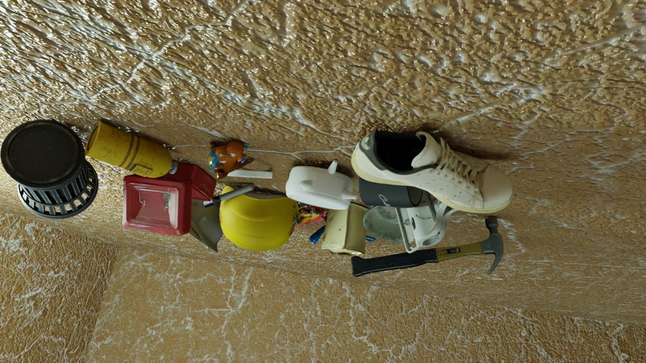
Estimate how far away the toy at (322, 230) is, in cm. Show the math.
Opposite edges: (309, 241), (375, 238)
Actual size ≈ 18.8 cm
Apparent size = √((375 - 309)² + (241 - 238)²) = 66 px
Focal length ≈ 460 px
Depth = focal length × actual size / apparent size = 460 × 18.8 / 66 = 131.0 cm
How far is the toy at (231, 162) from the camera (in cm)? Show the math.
Opposite edges: (210, 167), (248, 146)
Actual size ≈ 8.1 cm
Apparent size = √((248 - 210)² + (167 - 146)²) = 43 px
Depth = focal length × actual size / apparent size = 460 × 8.1 / 43 = 86.7 cm
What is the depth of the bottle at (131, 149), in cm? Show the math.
Opposite edges: (89, 136), (176, 170)
Actual size ≈ 18.1 cm
Apparent size = √((176 - 89)² + (170 - 136)²) = 93 px
Depth = focal length × actual size / apparent size = 460 × 18.1 / 93 = 89.5 cm
